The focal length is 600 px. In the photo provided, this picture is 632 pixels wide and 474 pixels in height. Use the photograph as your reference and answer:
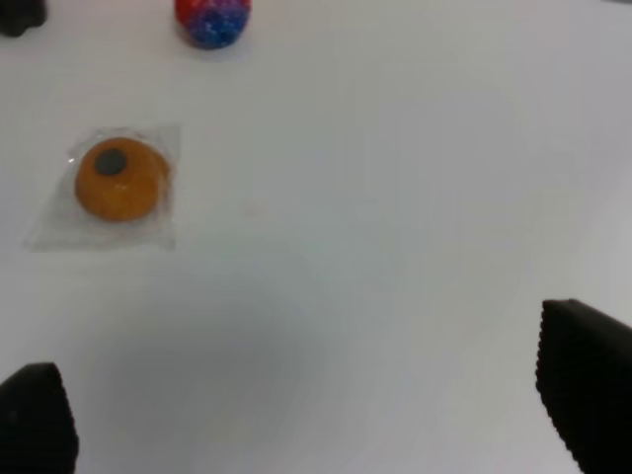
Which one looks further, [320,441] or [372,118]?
[372,118]

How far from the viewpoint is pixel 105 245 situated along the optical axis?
472 mm

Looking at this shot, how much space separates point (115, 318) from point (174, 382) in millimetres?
68

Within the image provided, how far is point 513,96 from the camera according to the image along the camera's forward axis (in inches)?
23.23

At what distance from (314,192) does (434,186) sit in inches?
4.18

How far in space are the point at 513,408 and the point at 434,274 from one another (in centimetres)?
11.6

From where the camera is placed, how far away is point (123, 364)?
0.422 metres

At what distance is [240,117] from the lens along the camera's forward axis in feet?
1.822

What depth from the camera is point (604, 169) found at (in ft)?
1.788

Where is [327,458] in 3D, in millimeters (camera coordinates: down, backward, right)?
(144, -394, 6)

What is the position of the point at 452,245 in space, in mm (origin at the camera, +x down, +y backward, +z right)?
(6, -497, 111)

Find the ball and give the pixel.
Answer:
(212, 20)

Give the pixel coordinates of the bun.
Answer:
[121,180]

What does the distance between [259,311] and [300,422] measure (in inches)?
3.48

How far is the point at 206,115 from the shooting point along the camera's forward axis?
55.4 cm

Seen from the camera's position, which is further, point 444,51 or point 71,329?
point 444,51

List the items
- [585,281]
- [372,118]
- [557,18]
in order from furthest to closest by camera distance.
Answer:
[557,18] → [372,118] → [585,281]

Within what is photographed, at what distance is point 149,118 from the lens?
54.8 centimetres

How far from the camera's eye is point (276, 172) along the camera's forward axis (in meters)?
0.525
